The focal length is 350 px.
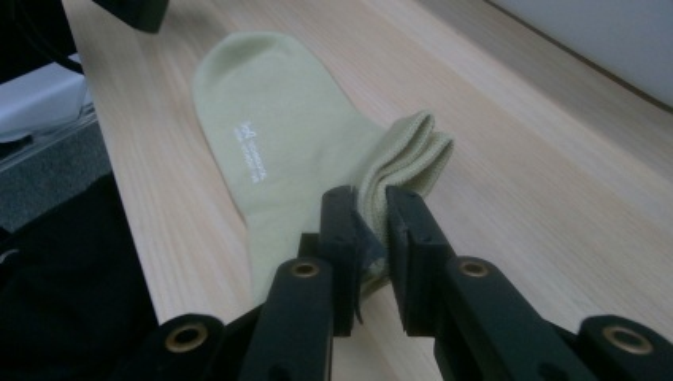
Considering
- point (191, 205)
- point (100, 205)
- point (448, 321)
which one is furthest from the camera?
point (100, 205)

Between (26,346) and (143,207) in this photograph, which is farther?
(26,346)

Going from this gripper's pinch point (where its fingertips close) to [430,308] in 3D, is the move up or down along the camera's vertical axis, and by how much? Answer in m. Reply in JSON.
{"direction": "down", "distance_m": 0.019}

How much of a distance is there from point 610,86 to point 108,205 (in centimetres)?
33.5

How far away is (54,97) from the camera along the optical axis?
4.264 ft

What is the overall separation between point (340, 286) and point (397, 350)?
0.241ft

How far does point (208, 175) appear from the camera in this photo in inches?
7.18

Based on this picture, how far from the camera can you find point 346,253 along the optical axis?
70 mm

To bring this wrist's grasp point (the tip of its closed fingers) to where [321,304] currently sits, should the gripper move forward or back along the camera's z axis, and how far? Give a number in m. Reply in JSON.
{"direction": "back", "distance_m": 0.056}

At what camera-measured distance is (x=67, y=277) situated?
235mm

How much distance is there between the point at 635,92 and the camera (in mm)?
169

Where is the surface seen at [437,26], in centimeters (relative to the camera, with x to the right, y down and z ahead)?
(6.3, -10.2, 21.4)

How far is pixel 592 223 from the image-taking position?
14.1cm

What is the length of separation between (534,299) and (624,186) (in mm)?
67

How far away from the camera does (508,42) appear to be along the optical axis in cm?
19.8

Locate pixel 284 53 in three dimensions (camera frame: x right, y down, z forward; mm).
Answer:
(-32, -85, 214)

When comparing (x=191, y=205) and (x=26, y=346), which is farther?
(x=26, y=346)

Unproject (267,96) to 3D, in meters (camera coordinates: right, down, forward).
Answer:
(-0.040, -0.055, 0.201)

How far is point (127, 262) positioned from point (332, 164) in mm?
173

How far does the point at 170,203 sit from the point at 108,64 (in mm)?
140

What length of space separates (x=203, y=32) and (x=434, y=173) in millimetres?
204

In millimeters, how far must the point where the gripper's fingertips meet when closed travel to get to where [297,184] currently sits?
62

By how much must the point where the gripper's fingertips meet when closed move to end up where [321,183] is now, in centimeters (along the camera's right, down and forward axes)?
(-1.6, -1.0, 5.2)

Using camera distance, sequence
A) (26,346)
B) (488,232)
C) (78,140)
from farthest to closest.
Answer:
(78,140) > (26,346) > (488,232)

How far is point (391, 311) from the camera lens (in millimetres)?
136

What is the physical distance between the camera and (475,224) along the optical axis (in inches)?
5.83

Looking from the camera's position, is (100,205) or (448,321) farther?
(100,205)
